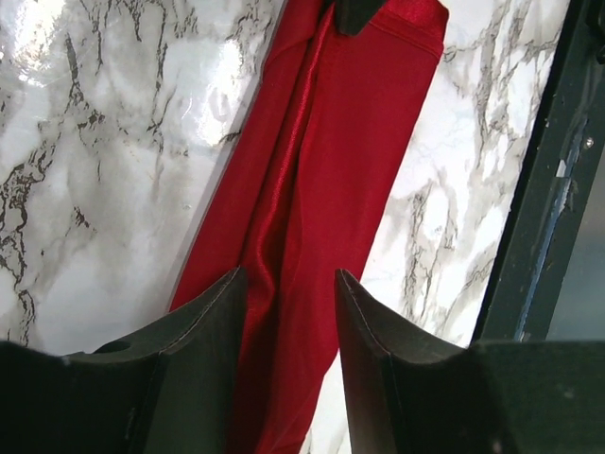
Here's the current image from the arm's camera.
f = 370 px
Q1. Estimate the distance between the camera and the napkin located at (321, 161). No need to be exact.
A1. Maybe 173 millimetres.

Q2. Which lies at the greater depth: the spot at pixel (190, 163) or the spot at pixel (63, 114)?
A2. Farther: the spot at pixel (190, 163)

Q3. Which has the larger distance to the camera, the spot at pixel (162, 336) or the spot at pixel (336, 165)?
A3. Looks like the spot at pixel (336, 165).

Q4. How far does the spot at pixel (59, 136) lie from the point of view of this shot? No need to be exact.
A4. I'd estimate 120 millimetres.

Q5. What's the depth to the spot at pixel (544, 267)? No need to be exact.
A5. Estimated at 348 millimetres.

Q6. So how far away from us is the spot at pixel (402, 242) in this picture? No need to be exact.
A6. Maybe 228 millimetres.

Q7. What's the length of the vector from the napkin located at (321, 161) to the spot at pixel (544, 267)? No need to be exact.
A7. The distance is about 289 millimetres.

